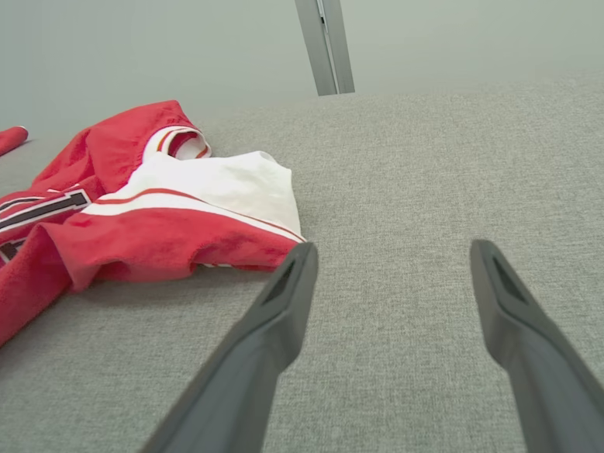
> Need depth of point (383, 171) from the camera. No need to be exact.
28 centimeters
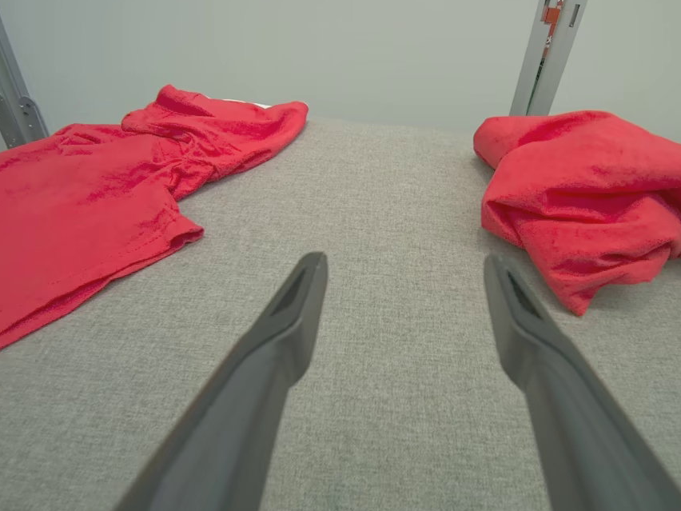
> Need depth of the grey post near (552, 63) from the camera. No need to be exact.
64 centimeters
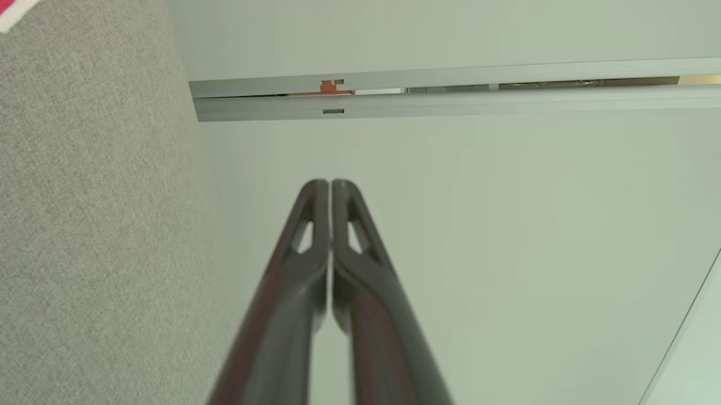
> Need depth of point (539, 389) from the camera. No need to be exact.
115 centimeters
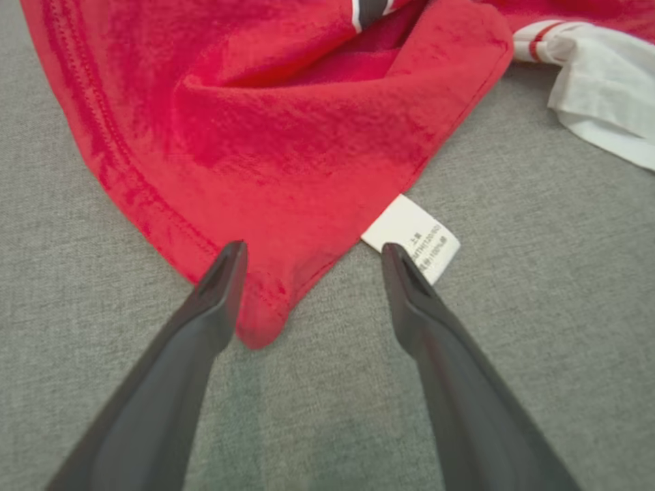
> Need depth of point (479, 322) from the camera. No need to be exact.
13 centimeters
